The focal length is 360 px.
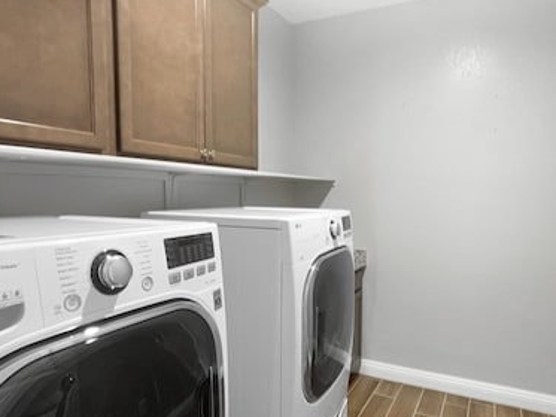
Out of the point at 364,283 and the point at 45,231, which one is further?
the point at 364,283

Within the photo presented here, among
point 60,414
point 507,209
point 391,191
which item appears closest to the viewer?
point 60,414

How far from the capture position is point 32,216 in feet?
4.45

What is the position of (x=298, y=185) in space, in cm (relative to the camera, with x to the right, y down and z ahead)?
(19, -17, 291)

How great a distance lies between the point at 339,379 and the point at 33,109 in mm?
1412

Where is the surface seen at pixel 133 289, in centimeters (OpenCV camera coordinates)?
(-27, 16, 74)

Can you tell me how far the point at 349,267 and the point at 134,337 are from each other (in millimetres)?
1018

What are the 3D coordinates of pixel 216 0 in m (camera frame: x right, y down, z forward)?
(-0.25, -0.92, 1.71)

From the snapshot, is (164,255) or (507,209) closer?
(164,255)

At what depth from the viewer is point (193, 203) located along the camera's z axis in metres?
2.07

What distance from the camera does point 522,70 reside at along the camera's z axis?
6.69 ft

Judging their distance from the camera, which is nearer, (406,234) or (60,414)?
(60,414)

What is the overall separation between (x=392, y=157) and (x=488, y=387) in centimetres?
165

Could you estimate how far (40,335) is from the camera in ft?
1.99

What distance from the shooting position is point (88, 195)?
1.58 metres

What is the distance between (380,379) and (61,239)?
2.47 meters

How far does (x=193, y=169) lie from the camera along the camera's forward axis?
60.7 inches

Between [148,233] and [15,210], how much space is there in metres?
0.82

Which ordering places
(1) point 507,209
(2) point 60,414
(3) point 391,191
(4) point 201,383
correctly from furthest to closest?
(3) point 391,191
(1) point 507,209
(4) point 201,383
(2) point 60,414

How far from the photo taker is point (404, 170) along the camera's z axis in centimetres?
244

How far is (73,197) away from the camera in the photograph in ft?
5.02

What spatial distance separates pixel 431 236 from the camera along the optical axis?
2.35 metres

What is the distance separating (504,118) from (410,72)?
677mm
